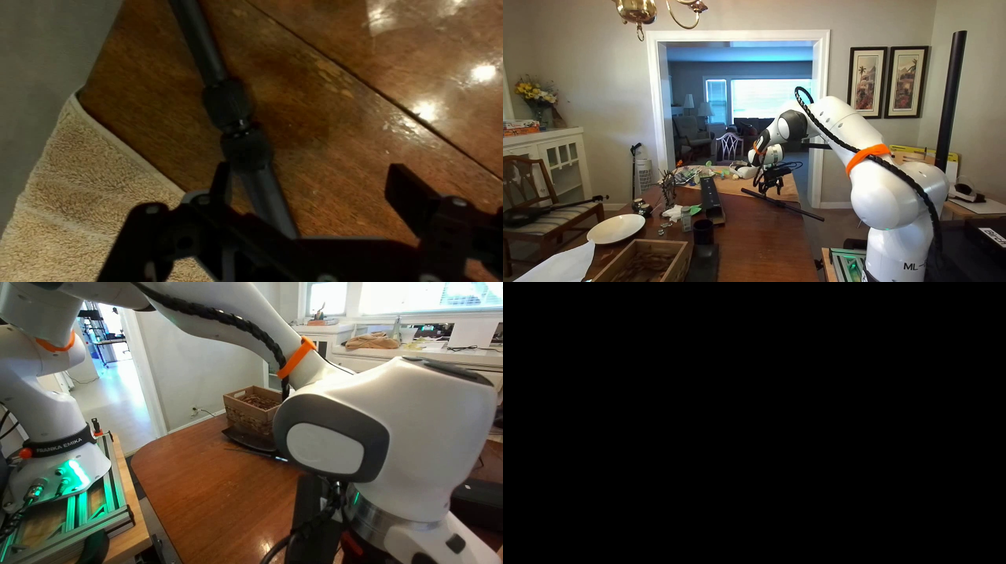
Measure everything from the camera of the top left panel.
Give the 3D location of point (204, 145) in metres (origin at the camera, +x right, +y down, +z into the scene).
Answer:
(-0.038, 0.003, 0.221)

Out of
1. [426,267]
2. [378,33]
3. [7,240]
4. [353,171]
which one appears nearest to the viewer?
[426,267]

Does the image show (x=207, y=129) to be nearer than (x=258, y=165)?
No

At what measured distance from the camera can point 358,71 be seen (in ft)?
0.654

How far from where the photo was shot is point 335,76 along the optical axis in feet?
0.660

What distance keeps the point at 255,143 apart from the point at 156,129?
0.081 meters

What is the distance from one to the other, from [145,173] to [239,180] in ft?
0.245

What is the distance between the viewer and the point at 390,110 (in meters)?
0.205

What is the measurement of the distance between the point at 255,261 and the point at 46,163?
0.723 feet

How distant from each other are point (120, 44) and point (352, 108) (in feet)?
0.561

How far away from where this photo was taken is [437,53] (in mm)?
193

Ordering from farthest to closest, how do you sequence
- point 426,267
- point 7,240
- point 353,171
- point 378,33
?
point 7,240 > point 353,171 > point 378,33 > point 426,267

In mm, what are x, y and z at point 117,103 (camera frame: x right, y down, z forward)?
(-102, -29, 216)

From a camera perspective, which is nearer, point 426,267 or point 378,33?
point 426,267

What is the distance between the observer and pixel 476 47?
0.191 meters

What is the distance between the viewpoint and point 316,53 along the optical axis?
0.198 m

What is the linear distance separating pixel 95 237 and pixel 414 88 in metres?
0.277

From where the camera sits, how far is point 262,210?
0.210 m

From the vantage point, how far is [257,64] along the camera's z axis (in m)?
0.203

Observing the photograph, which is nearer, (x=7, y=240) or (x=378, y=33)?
(x=378, y=33)

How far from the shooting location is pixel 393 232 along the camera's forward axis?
230 millimetres

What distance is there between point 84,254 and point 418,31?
1.028 feet

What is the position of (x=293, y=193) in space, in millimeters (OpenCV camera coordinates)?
(31, 40, 226)
